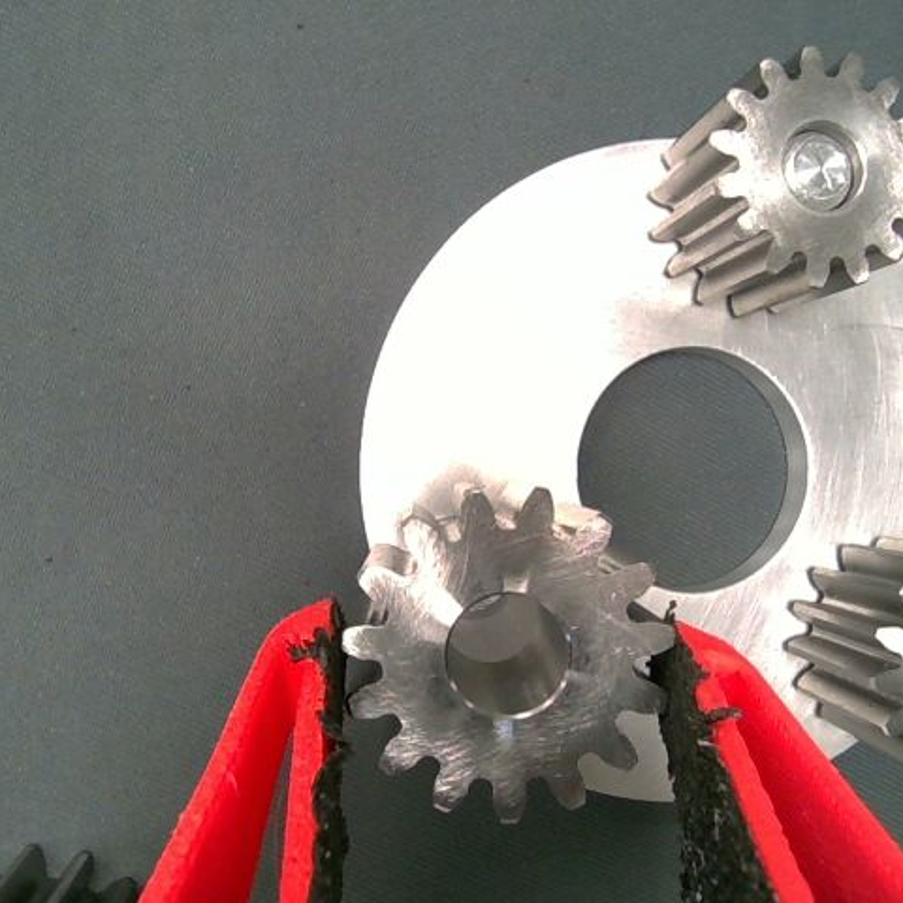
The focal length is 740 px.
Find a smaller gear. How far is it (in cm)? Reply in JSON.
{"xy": [505, 668], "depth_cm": 8.9}
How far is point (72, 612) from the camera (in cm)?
14.6
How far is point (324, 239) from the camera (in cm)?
15.1
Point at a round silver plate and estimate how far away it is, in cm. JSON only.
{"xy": [473, 375], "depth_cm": 14.8}
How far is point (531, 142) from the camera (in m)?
0.157
